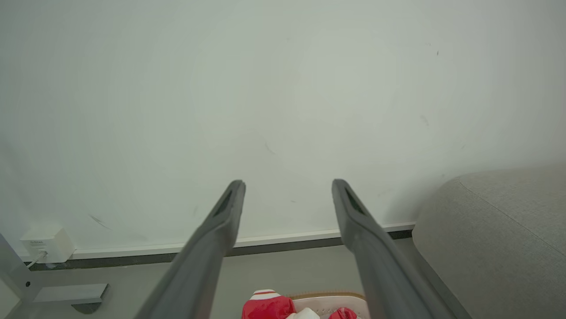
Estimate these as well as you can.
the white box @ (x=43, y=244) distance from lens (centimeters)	53.4
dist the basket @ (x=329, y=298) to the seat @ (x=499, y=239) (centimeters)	35.1
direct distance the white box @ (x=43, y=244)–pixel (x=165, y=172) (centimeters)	39.1
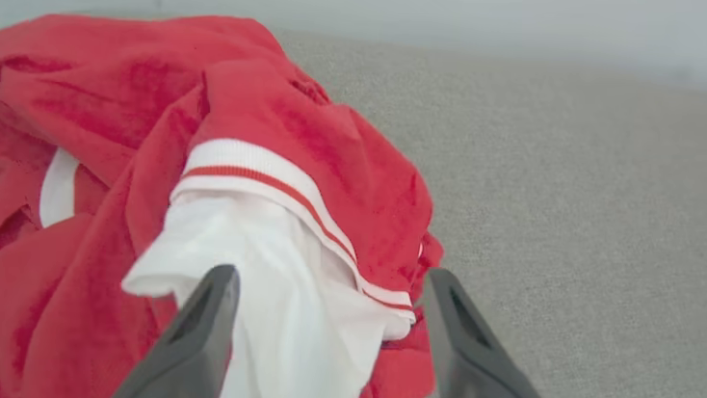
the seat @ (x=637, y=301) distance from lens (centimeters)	28.2
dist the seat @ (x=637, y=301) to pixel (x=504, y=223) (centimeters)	9.3
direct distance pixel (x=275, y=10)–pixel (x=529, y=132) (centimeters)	27.9
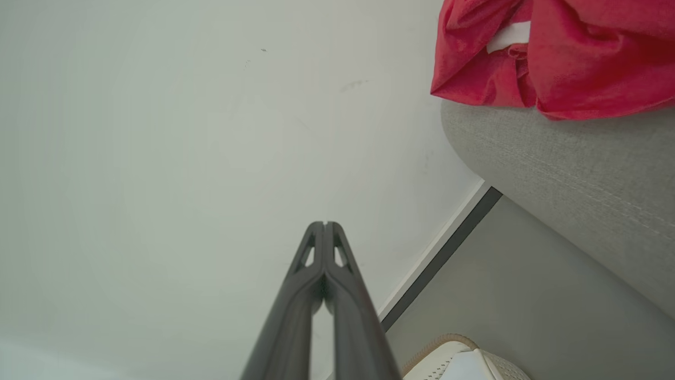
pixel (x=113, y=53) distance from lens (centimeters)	46.4
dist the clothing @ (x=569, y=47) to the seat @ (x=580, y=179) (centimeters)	9.1
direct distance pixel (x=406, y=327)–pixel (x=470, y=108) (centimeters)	62.6
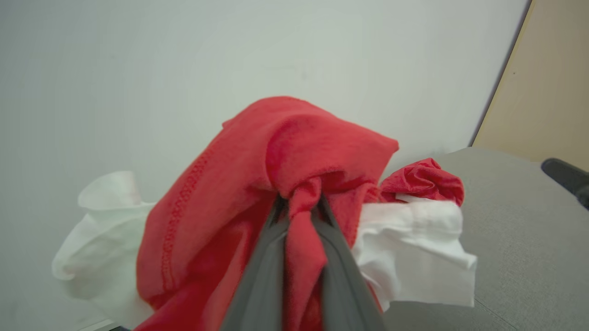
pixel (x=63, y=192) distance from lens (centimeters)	35.0
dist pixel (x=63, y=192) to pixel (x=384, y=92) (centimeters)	82.3
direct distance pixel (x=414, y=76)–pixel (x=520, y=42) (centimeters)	84.1
